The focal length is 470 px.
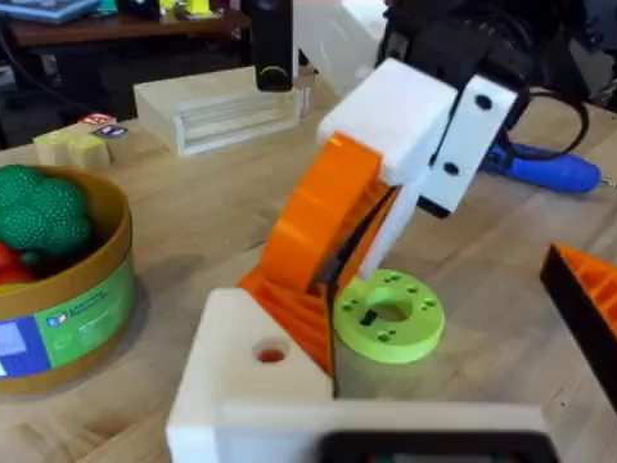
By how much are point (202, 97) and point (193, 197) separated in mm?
163

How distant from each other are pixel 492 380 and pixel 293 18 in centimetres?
29.3

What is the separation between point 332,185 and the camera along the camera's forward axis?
0.146 metres

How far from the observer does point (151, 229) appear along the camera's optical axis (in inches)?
18.52

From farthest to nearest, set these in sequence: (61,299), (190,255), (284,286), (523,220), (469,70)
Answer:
(523,220) > (190,255) > (61,299) > (469,70) > (284,286)

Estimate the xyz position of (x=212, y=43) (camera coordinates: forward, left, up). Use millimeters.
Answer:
(3611, 724, 1430)

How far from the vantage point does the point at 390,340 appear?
351 mm

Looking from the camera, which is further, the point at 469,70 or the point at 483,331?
the point at 483,331

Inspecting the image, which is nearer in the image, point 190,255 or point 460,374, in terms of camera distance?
point 460,374

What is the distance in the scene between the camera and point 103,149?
0.543m

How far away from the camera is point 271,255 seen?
146 millimetres

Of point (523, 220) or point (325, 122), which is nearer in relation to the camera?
point (325, 122)

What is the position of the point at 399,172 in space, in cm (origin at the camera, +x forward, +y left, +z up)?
(16.6, -3.2, 2.1)

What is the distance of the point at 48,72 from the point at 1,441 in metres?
2.208

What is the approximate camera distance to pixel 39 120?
8.239 ft

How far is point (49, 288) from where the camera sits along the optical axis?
27.1 cm

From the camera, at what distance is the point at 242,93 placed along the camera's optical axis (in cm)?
63.5

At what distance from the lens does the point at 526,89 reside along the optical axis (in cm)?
18.4

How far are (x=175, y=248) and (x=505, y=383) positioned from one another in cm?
31.0

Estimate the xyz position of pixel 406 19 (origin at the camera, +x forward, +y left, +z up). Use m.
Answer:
(0.195, -0.041, 0.089)

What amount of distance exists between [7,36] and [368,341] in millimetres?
1475

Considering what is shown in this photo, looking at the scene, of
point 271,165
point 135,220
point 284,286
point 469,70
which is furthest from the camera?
point 271,165

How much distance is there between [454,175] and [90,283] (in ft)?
0.720
